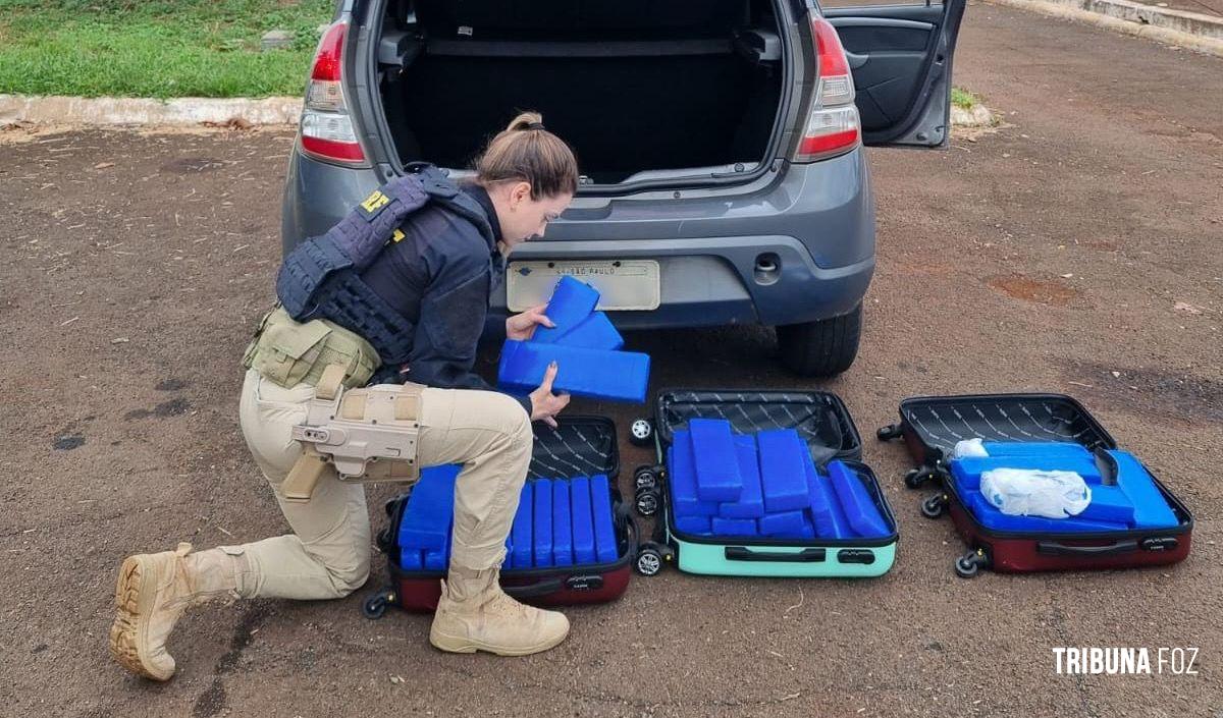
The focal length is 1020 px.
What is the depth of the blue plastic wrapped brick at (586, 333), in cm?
297.7
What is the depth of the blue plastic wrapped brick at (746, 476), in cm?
279.9
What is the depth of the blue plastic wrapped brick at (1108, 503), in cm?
279.1
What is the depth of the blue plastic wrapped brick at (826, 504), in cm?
279.9
